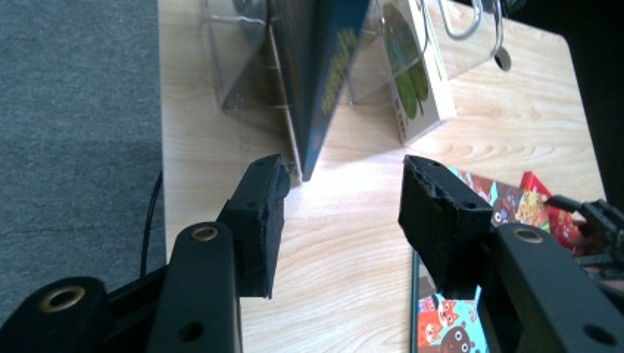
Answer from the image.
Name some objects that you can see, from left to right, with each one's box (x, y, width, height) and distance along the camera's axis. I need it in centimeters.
1. clear acrylic book stand: [206, 0, 297, 109], 30.8 cm
2. colorful animal book: [412, 294, 75, 59], 36.9 cm
3. colorful animal book: [449, 168, 101, 64], 46.2 cm

